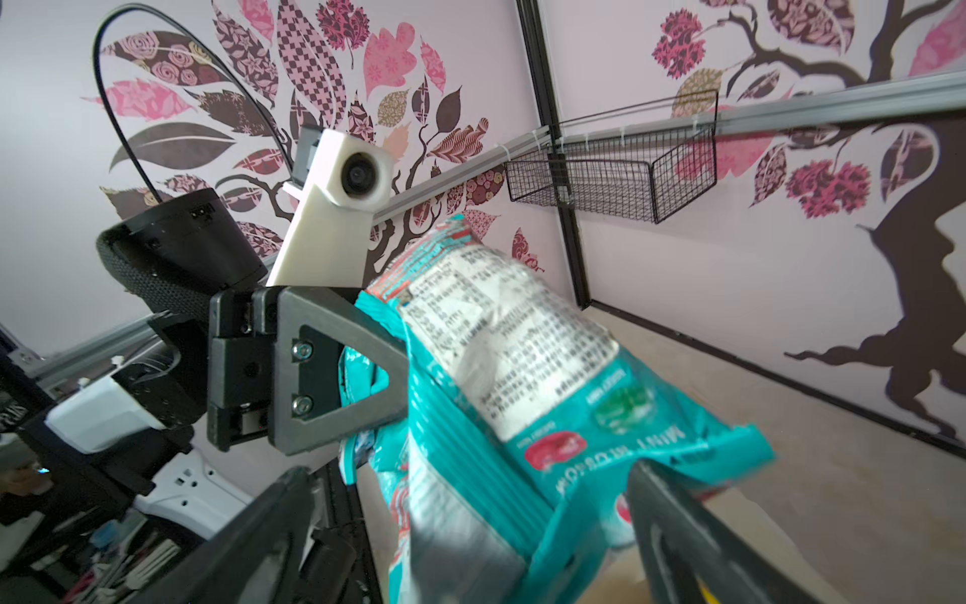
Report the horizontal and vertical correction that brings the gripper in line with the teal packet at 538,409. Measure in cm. 2.0 to the right, 1.9 up
